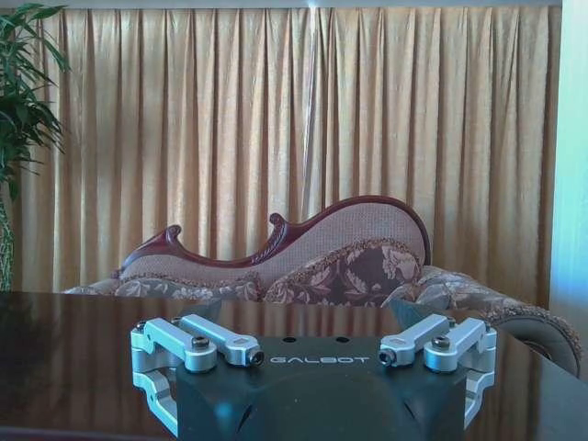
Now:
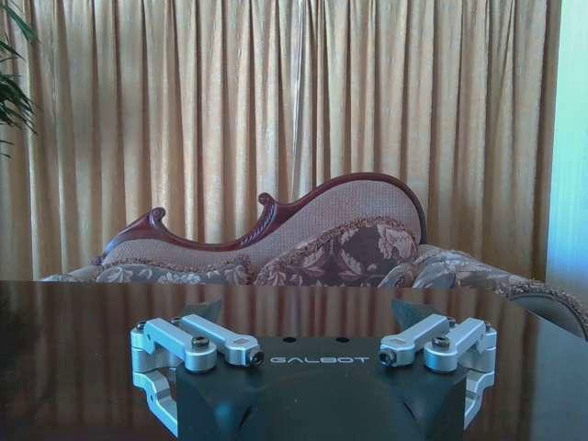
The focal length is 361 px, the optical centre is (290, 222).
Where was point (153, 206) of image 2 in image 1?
[169, 223]
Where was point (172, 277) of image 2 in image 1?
[186, 292]
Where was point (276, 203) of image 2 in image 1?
[286, 223]
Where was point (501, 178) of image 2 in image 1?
[505, 202]
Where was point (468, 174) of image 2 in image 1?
[473, 197]
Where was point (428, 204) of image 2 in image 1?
[434, 226]
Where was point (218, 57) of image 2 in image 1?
[234, 84]
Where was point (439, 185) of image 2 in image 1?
[445, 207]
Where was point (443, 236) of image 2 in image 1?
[448, 258]
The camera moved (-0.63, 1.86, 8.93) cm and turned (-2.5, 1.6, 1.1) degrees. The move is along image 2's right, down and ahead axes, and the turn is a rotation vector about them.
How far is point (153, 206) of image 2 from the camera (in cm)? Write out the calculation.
Same point in image 1: (169, 223)
Lens distortion: small
Corrected for the turn = (169, 223) rotated by (2.5, -1.6, -1.1) degrees = (157, 210)
Disparity in x = 157 - 153 = 4 px, too small to triangulate
Depth ≈ 240.5 cm
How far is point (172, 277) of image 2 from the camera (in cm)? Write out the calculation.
Same point in image 1: (186, 292)
Lens distortion: small
Corrected for the turn = (186, 292) rotated by (2.5, -1.6, -1.1) degrees = (177, 278)
Disparity in x = 177 - 172 = 5 px, too small to triangulate
Depth ≈ 159.5 cm
